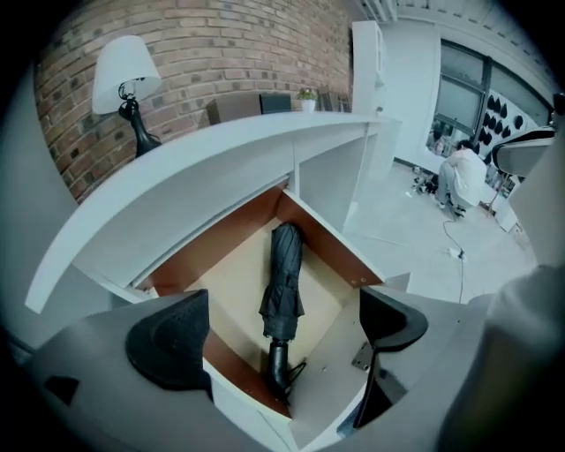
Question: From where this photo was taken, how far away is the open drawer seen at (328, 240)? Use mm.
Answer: 255

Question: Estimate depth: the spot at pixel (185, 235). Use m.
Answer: 0.130

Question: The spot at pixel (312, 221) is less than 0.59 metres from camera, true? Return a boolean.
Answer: true

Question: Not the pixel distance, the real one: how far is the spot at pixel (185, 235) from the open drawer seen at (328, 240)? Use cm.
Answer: 23.5

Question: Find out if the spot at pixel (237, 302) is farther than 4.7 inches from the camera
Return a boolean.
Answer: true

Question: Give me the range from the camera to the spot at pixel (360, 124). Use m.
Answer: 0.386

